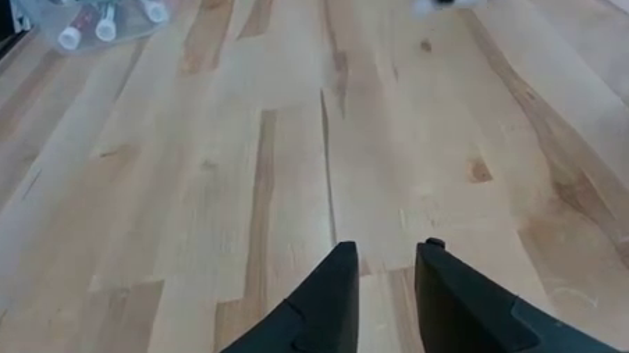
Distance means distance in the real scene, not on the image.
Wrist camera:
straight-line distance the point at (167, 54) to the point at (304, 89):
6.9 in
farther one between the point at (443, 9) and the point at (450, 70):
The point at (443, 9)
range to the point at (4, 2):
27.3 in
